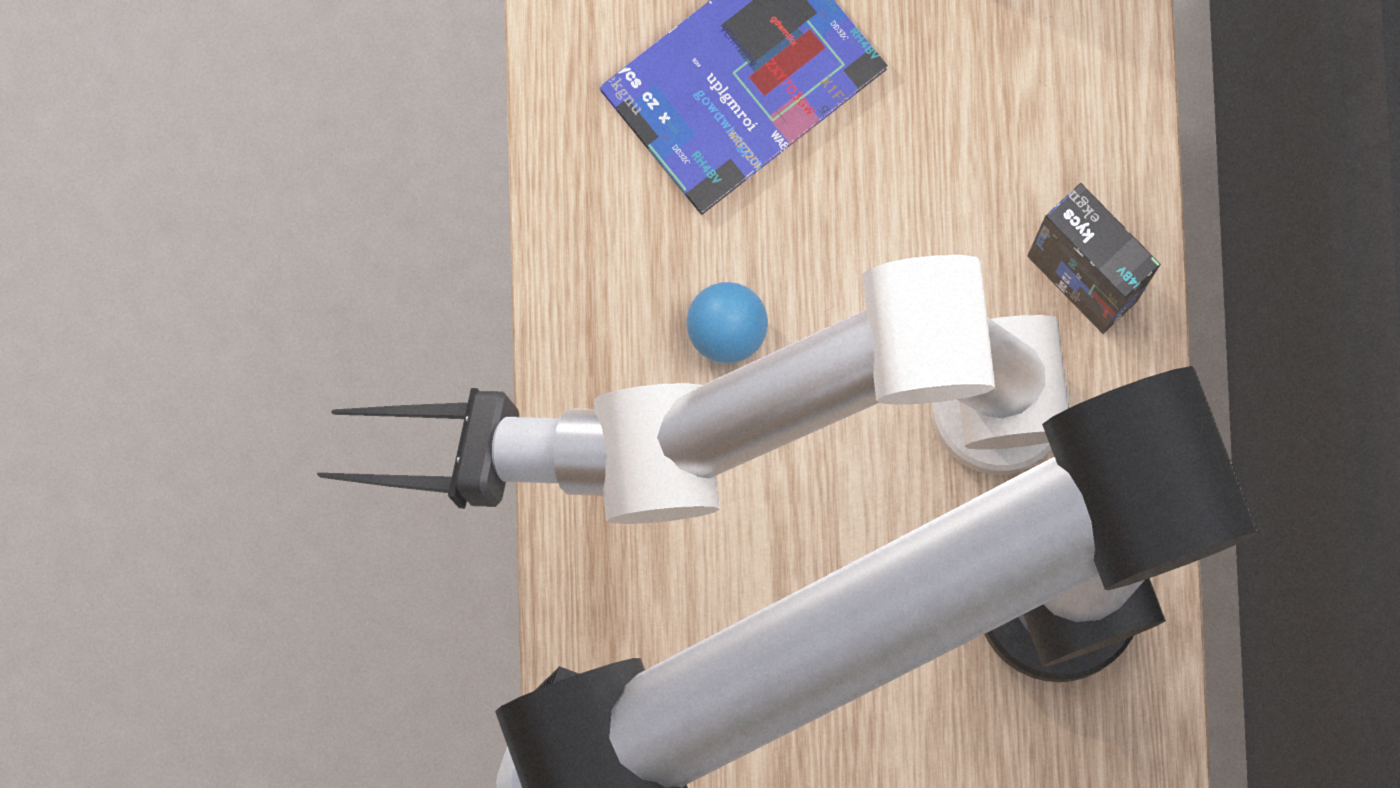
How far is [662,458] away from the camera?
3.064 meters

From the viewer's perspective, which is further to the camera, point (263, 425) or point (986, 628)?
point (263, 425)

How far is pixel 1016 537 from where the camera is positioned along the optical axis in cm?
255.8

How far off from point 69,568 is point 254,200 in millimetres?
419

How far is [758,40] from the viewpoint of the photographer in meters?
3.436

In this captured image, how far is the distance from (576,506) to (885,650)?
826 millimetres

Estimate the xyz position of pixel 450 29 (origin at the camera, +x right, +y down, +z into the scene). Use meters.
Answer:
(-0.257, -0.375, 4.274)

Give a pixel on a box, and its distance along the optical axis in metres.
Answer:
(1092, 258), 3.246 metres

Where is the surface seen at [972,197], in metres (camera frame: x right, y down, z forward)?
(0.225, -0.162, 3.433)

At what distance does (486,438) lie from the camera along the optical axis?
10.286 feet

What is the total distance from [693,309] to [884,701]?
35.4 cm

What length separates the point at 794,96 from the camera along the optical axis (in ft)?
11.252

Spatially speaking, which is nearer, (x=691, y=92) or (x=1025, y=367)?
(x=1025, y=367)

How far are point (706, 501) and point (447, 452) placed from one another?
45.84 inches

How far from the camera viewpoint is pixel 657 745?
8.709 ft

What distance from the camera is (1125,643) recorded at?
3345 millimetres

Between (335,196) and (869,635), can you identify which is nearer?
(869,635)

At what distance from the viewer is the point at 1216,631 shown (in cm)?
418.5
